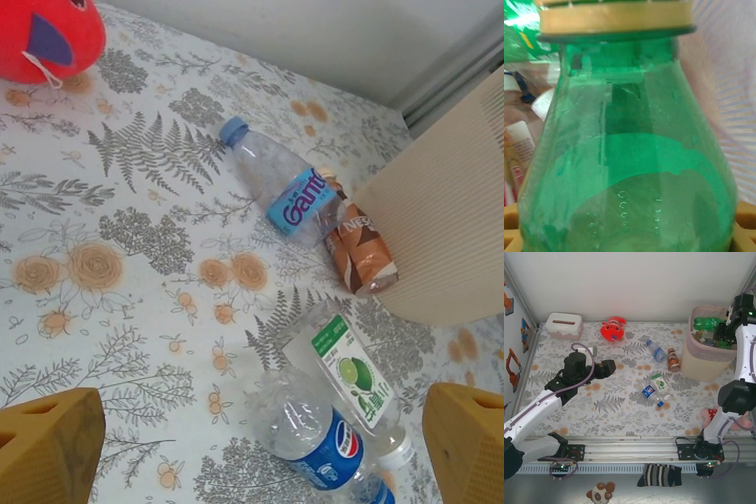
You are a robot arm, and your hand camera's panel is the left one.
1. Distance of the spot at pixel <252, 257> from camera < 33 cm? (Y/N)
N
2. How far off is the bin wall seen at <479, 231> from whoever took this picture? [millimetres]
392 mm
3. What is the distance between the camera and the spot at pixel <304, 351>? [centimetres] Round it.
37 cm
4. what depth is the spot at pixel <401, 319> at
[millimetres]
514 mm
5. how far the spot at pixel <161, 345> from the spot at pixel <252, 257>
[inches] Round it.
5 in
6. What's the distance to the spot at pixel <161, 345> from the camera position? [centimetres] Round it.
32 cm
